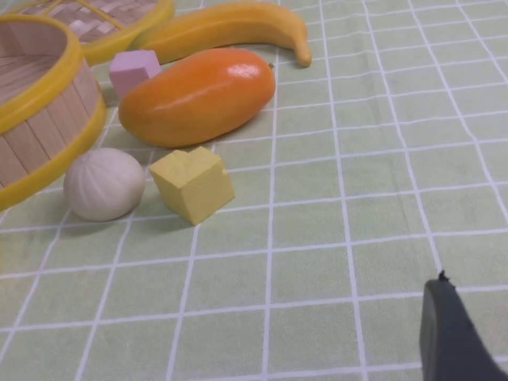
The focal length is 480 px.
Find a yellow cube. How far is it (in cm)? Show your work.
Location: (189, 173)
Edge pixels: (178, 150), (210, 215)
Apparent size = √((210 − 178)² + (215 − 150)²) = 72 px
True size ≈ 4.7 cm
Distance from the camera = focal length × true size / apparent size = 480 × 4.7 / 72 = 31.3 cm
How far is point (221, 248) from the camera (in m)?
0.294
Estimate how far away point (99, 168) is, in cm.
30.5
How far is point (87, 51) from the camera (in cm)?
49.4
